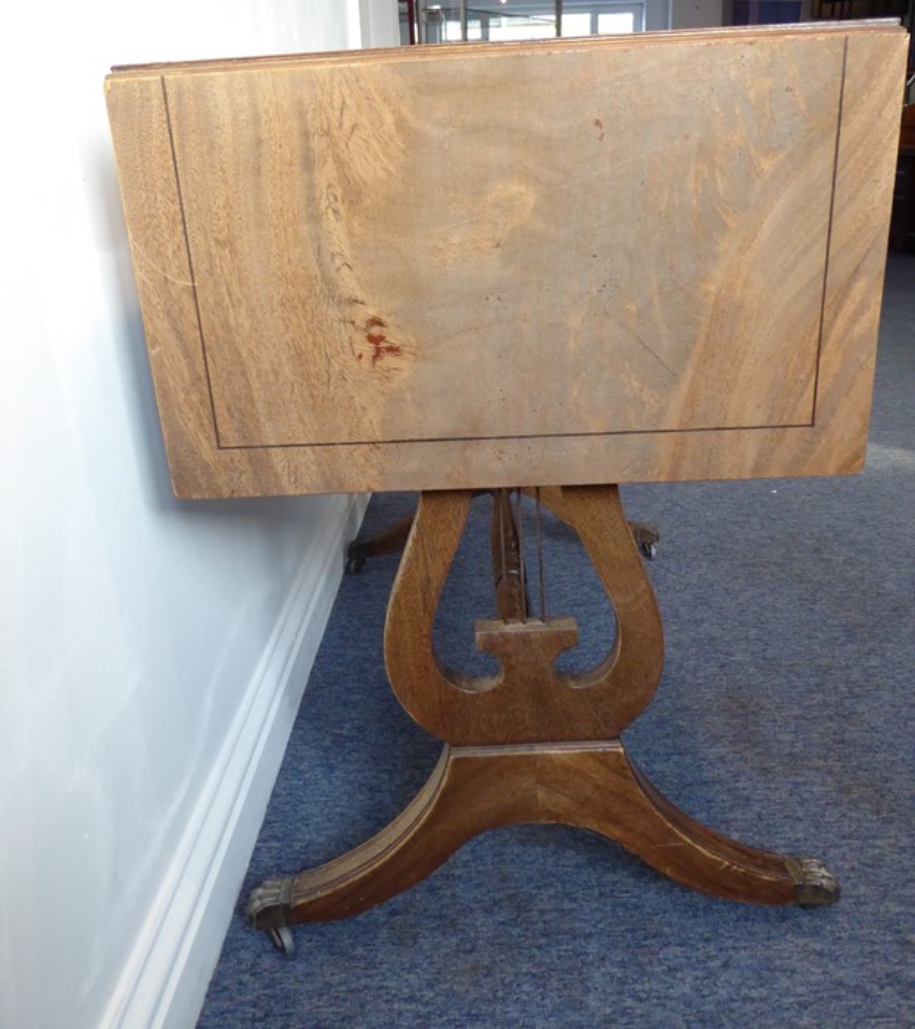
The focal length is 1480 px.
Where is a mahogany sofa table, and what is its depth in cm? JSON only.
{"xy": [518, 353], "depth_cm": 125.3}
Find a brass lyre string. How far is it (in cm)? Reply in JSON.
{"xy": [540, 554], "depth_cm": 146.7}
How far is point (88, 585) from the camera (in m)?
1.287
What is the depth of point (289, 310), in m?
1.249
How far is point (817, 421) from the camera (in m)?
1.268
